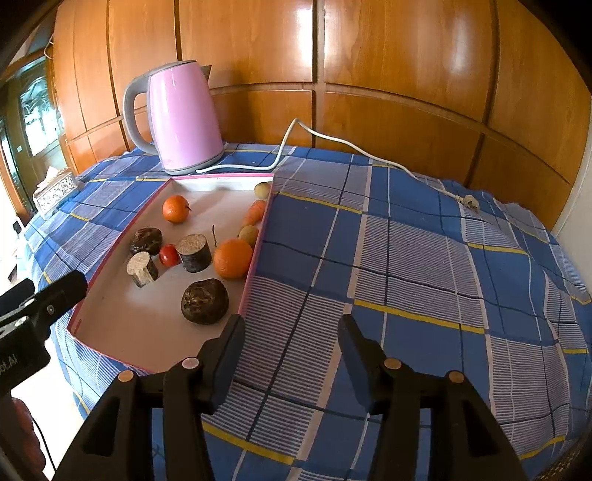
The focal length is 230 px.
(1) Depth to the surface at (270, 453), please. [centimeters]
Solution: 10.4 centimeters.
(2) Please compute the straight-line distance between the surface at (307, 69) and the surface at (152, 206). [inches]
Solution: 16.3 inches.
